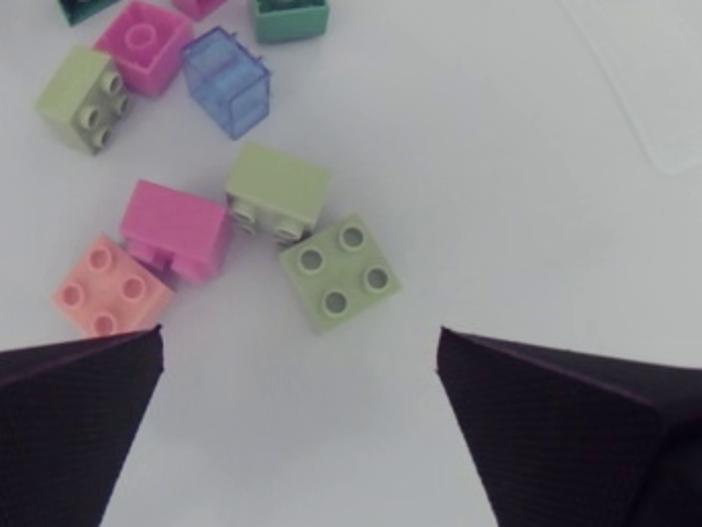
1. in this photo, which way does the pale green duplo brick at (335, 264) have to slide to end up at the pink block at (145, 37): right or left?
left
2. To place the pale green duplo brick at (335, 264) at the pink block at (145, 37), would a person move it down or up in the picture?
up
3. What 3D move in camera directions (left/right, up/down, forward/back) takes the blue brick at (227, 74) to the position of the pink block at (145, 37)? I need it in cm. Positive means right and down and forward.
-4.0, -2.5, 1.8
